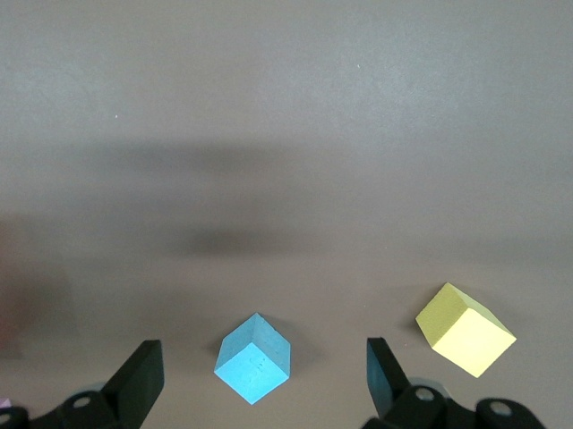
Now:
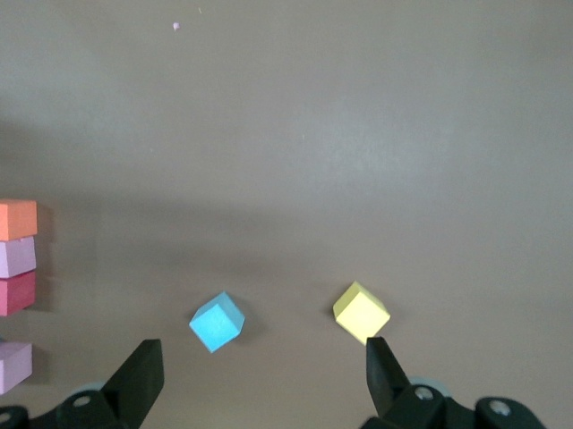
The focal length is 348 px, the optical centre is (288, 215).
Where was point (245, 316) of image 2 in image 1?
[291, 341]
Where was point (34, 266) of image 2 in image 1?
out of view
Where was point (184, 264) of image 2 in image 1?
[195, 281]
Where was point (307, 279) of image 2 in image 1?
[376, 284]
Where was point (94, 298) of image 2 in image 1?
[77, 335]
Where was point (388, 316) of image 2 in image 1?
[512, 338]
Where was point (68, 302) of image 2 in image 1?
[43, 344]
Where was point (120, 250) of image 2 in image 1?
[99, 270]
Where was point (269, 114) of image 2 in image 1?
[298, 32]
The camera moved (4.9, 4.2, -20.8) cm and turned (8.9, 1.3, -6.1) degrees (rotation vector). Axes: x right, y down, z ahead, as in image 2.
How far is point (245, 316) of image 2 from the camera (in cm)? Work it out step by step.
Match in image 1: (291, 341)
Lens distortion: small
Without the rotation = (291, 341) rotated by (-8.9, -1.3, 6.1) degrees = (266, 405)
Disparity in y = 405 - 316 = 89 px
Pixels from centre = 405 - 215 = 190 px
Depth = (focal length * move down - pixels from centre * move ahead) / disparity = (348 * 4.2 - 190 * (-20.8)) / 89 = (1461.6 - (-3952)) / 89 = 5413.6 / 89 = 60.8 cm
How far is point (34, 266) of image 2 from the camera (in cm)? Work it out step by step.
Match in image 1: out of view, so can't triangulate
Estimated depth: about 60.9 cm
